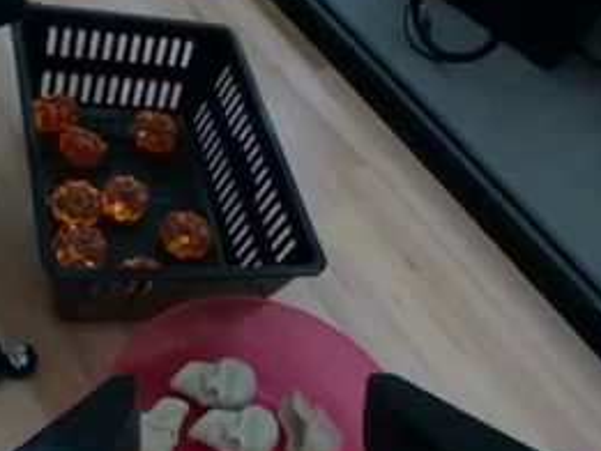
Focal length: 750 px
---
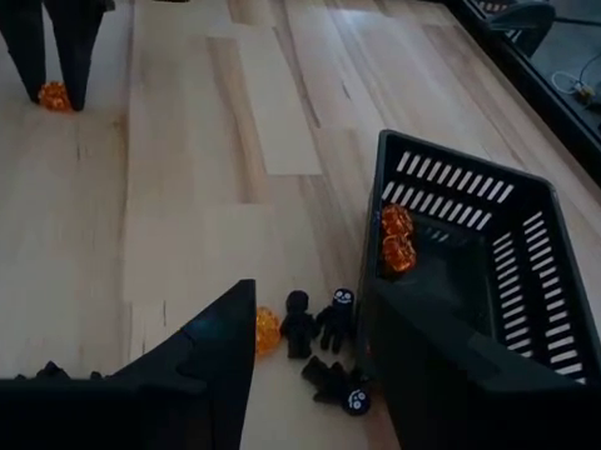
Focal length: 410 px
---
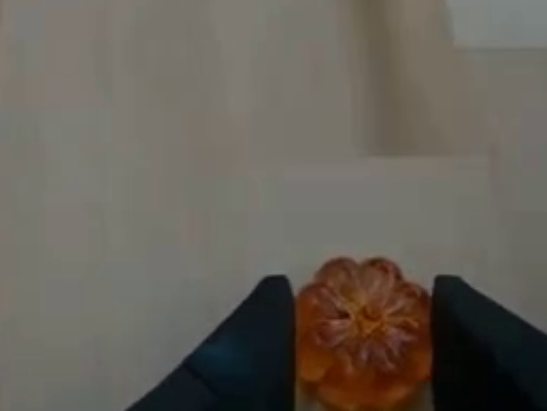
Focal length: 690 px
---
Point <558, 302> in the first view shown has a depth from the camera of 42.2 centimeters.
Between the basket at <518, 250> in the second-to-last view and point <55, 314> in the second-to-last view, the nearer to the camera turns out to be point <55, 314> in the second-to-last view.
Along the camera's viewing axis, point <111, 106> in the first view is 38.6 centimeters out.
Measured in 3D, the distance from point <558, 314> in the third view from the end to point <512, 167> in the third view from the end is 163.9 centimeters.
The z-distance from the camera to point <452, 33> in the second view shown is 49.9 centimeters.
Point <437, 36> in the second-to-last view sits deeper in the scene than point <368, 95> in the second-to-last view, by 10.9 centimeters.
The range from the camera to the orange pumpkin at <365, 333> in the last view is 10.8 centimeters.
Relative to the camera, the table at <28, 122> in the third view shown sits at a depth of 12.4 centimeters.
